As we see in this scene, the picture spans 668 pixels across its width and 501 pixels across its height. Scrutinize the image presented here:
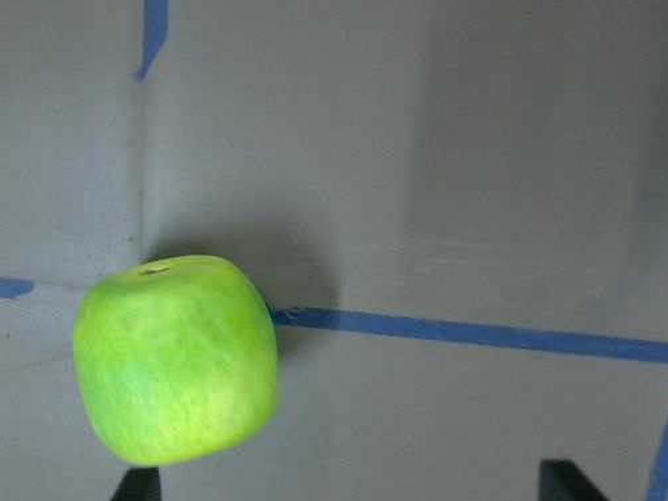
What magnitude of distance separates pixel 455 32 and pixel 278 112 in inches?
3.03

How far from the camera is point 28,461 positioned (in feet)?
1.003

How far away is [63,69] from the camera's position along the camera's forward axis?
10.04 inches

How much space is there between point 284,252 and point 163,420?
0.090 meters

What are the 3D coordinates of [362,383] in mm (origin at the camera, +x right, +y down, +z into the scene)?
(13, 62, 289)

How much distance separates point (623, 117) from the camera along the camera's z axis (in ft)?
0.836

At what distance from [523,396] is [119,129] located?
216 millimetres

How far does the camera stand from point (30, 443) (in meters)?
0.303

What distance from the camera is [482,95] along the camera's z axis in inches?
10.00

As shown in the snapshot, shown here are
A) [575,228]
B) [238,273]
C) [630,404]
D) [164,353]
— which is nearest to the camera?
[164,353]

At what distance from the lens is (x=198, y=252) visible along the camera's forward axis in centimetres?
27.4

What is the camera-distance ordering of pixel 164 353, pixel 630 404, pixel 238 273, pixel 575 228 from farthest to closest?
pixel 630 404
pixel 575 228
pixel 238 273
pixel 164 353

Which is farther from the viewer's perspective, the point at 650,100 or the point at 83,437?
the point at 83,437

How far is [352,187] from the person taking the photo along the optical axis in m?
0.265

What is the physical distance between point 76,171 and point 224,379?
0.118 m

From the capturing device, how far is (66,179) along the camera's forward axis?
0.267 m

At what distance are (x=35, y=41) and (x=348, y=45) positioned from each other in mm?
130

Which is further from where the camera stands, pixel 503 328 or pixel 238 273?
pixel 503 328

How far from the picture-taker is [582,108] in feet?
0.834

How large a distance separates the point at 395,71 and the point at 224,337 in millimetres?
126

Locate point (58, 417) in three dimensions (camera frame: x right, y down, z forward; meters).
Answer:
(-0.136, 0.083, 0.299)

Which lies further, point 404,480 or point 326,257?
point 404,480

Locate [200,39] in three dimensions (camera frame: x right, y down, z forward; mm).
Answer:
(-54, -86, 251)
